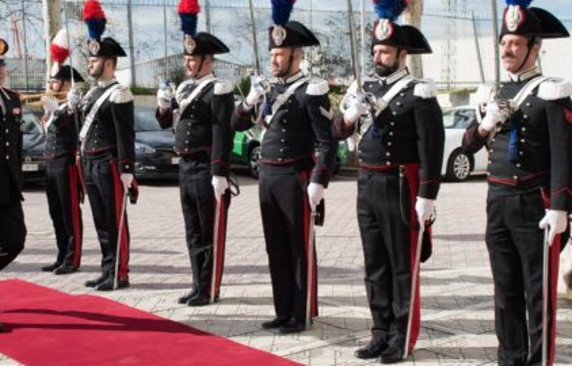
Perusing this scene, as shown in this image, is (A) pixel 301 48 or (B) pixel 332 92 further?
(B) pixel 332 92

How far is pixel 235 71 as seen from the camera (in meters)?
18.6

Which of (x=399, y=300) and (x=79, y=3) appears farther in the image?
(x=79, y=3)

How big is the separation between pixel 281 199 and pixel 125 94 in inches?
88.7

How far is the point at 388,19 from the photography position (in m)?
5.92

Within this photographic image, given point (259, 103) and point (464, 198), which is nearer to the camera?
point (259, 103)

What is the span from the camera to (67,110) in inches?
377

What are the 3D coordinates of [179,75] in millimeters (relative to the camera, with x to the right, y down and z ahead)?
(-2455, -2484, 23931)

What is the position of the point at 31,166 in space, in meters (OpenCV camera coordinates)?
(-4.24, -0.28, 17.24)

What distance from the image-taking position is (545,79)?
16.8ft

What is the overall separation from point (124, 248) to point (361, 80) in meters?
3.18

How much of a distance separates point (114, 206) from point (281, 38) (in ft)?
8.83

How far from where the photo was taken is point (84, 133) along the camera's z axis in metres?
8.80

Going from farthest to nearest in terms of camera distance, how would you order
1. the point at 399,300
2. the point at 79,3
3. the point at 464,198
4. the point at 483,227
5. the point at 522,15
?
the point at 79,3 → the point at 464,198 → the point at 483,227 → the point at 399,300 → the point at 522,15

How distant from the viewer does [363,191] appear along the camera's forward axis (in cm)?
615

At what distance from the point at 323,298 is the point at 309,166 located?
1491 mm

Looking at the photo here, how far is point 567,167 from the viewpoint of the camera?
4.98m

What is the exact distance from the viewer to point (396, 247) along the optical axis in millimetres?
6028

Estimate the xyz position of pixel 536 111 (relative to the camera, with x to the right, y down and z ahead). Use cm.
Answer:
(123, -35, 509)

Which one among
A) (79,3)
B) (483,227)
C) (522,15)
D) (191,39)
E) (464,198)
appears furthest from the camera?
(79,3)

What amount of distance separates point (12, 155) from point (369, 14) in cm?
2395

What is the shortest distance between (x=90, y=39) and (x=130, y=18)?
50.9ft

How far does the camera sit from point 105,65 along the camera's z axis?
858 centimetres
